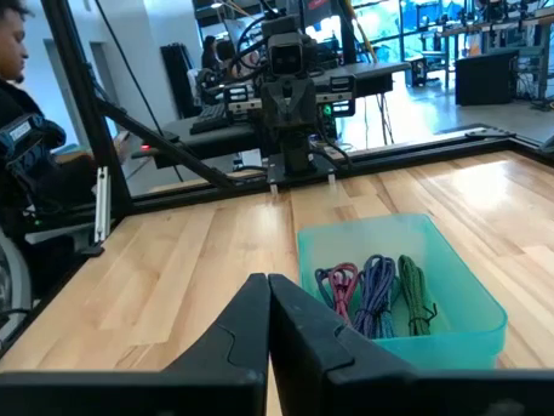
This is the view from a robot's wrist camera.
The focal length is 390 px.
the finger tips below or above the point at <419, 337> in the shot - above
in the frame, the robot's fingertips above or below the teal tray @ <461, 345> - above
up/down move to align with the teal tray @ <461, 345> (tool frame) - 95mm down
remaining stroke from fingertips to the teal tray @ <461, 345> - 95mm
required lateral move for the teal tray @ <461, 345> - right
